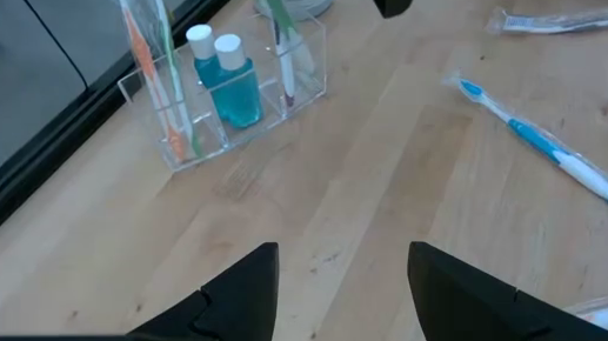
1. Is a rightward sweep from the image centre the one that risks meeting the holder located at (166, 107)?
No.
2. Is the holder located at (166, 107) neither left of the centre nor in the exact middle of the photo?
No.
